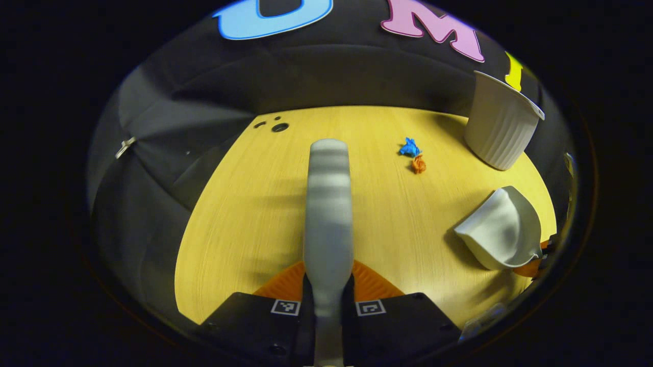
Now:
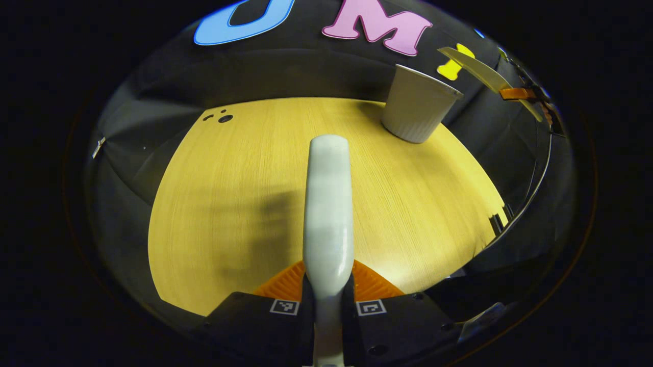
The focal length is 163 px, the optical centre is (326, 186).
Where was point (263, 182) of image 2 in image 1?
hidden
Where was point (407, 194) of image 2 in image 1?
hidden
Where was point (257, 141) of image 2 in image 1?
hidden
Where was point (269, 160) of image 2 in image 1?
hidden
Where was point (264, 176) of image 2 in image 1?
hidden
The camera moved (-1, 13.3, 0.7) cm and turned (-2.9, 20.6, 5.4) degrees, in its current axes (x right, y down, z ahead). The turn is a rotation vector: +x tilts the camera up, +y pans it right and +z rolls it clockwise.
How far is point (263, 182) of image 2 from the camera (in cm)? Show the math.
In image 1: hidden, so can't triangulate
Estimated depth ~ 29.0 cm
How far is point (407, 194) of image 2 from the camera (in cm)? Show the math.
In image 1: hidden, so can't triangulate
Estimated depth ~ 32.3 cm
